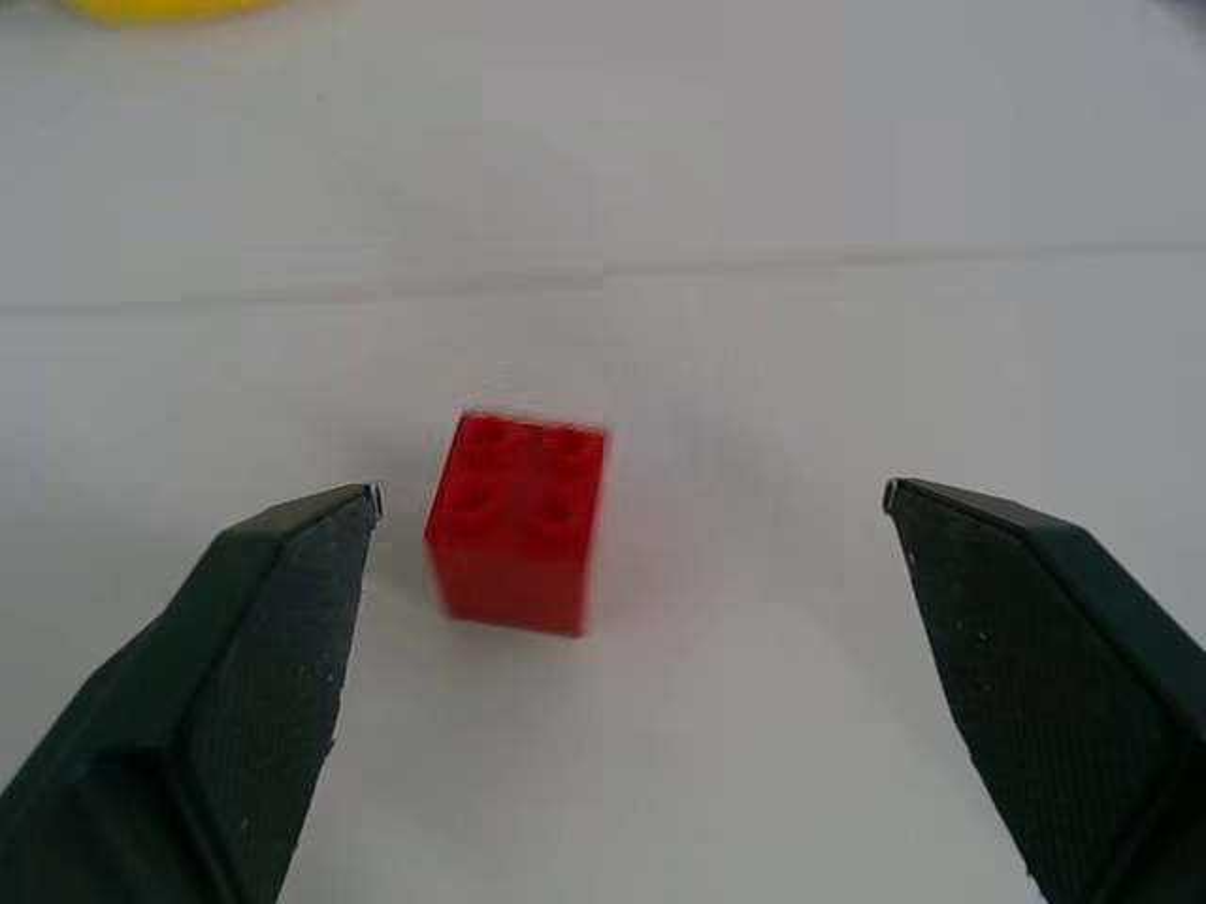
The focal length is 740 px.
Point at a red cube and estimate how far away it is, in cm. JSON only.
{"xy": [517, 520], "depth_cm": 13.9}
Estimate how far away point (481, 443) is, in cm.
14.8
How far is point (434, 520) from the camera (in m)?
0.140
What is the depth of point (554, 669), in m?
0.152
